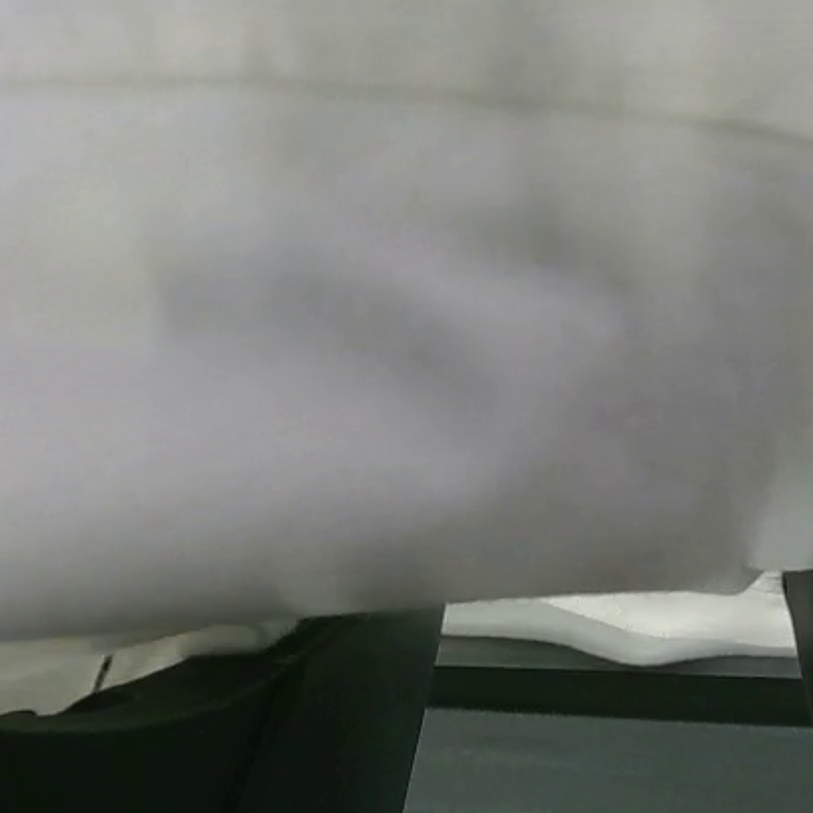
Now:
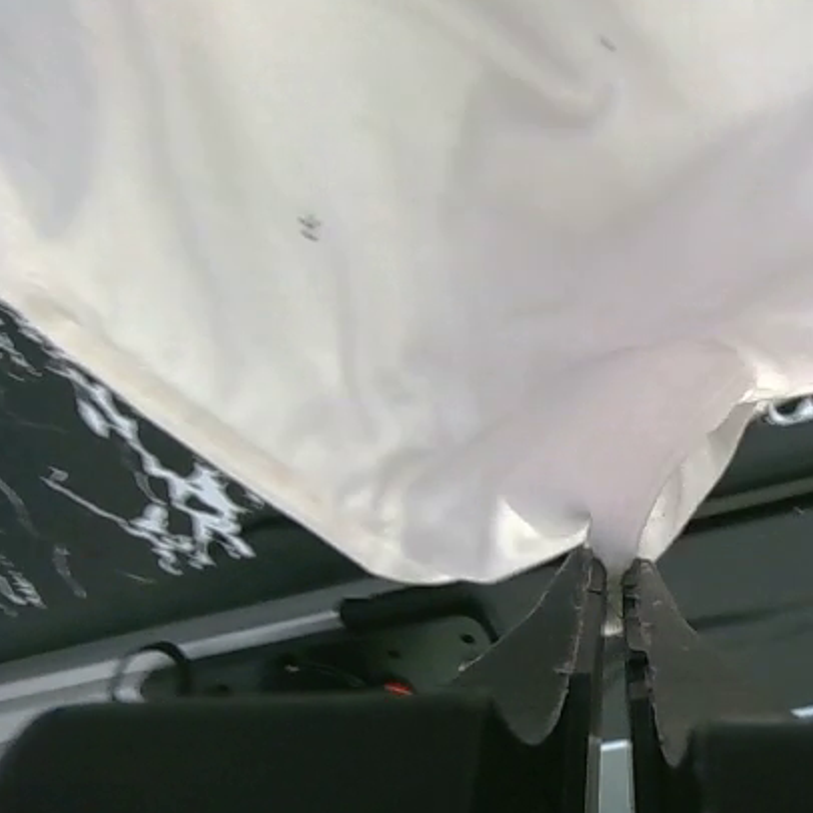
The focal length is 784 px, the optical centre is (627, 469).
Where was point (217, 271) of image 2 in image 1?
out of view
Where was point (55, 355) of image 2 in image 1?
out of view
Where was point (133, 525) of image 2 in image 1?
out of view
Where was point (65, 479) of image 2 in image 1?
out of view
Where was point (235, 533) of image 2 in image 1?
out of view
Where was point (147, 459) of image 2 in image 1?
out of view
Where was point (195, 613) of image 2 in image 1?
out of view
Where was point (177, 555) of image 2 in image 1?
out of view
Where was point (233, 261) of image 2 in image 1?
out of view
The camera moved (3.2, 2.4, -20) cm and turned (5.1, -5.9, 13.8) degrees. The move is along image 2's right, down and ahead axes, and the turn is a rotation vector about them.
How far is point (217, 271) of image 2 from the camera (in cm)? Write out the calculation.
In image 1: out of view, so can't triangulate
Depth by eye: about 28.7 cm
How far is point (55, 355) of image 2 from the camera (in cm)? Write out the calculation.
In image 1: out of view, so can't triangulate
Depth by eye: about 31.3 cm
